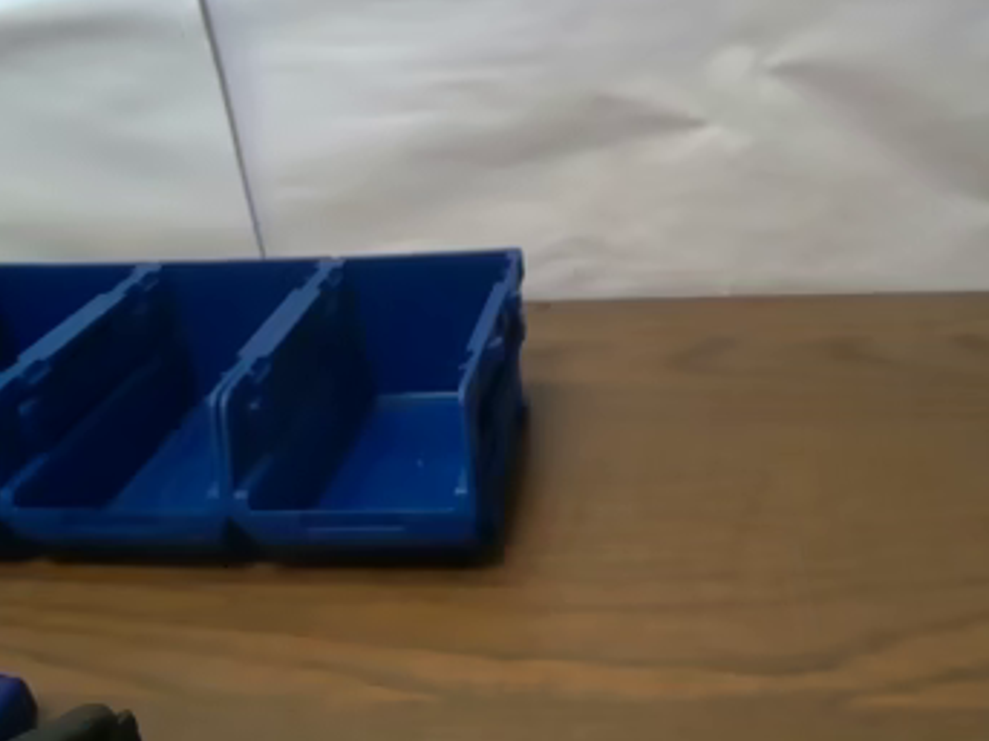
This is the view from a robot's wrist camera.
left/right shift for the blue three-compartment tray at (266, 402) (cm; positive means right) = -13.8
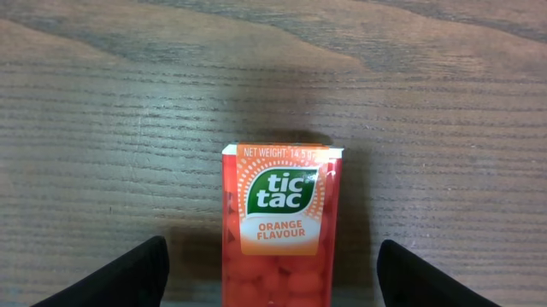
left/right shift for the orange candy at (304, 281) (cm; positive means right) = 1.2
